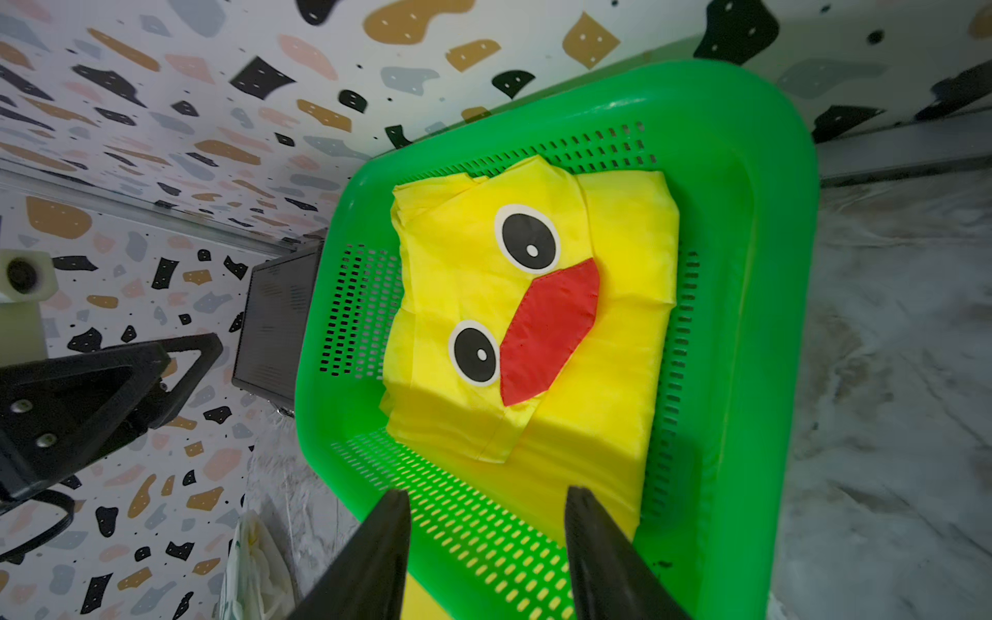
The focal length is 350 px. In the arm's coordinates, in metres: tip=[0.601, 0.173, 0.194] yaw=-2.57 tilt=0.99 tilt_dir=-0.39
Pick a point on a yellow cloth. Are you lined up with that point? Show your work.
Yellow cloth: at (573, 435)
Going straight down, the gripper lands at: (664, 460)
Error right in the picture ~ -0.048 m
Error up in the picture ~ 0.012 m
Picture right, in the arm's axes = (cos(yaw), sin(yaw)) = (cos(-2.57), sin(-2.57)) = (-0.841, -0.541)
Picture up, in the arm's axes = (-sin(yaw), cos(yaw)) = (0.541, -0.841)
Move = error right * picture right + error up * picture up = -0.048 * (-0.841, -0.541) + 0.012 * (0.541, -0.841) = (0.047, 0.016) m
Target = tip + move = (0.601, 0.173) + (0.047, 0.016) = (0.648, 0.189) m
Distance to move = sqrt(0.047**2 + 0.016**2) = 0.050 m
Lined up (within 0.02 m)? 0.050 >= 0.02, so no
